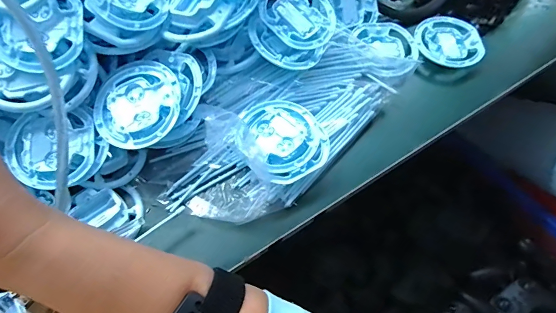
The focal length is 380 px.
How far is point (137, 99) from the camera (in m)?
0.438
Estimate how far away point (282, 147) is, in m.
0.475
